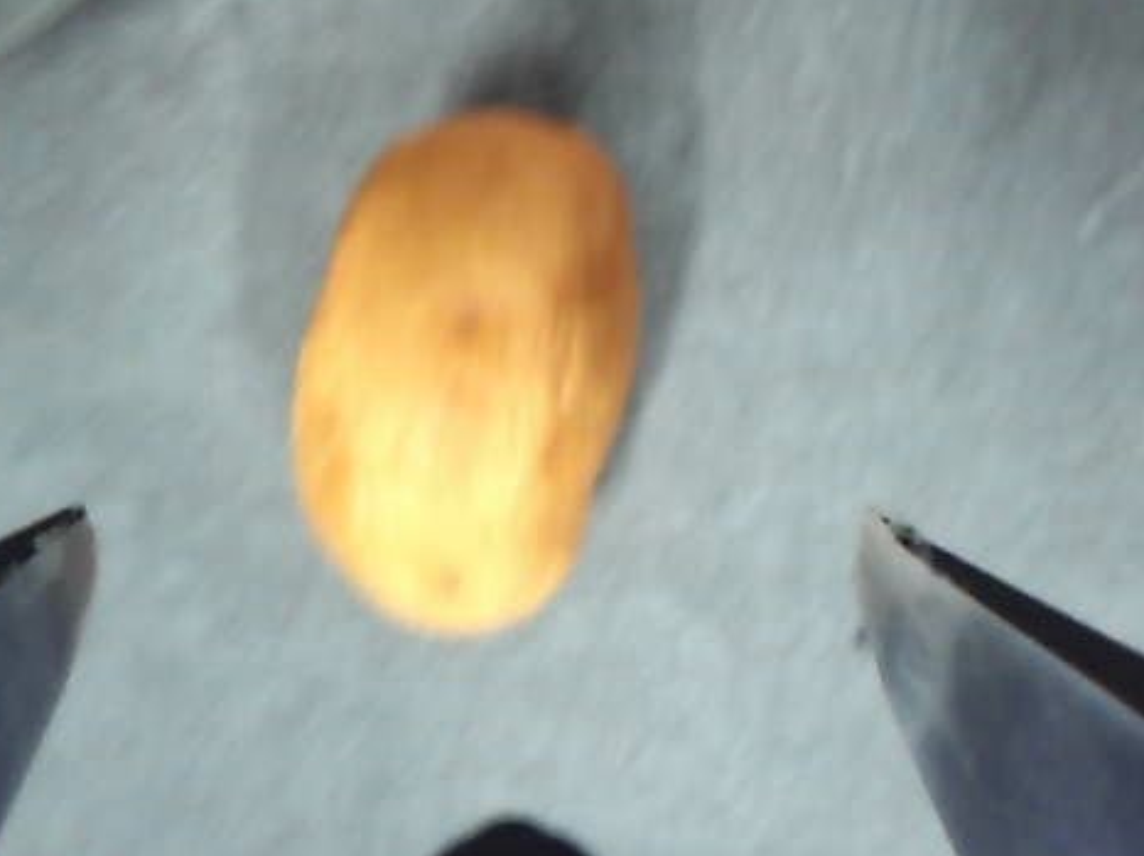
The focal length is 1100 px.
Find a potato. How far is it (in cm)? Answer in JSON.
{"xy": [470, 339], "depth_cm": 17.9}
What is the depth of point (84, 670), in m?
0.27
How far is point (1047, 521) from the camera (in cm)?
21.3
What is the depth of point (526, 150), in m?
0.18
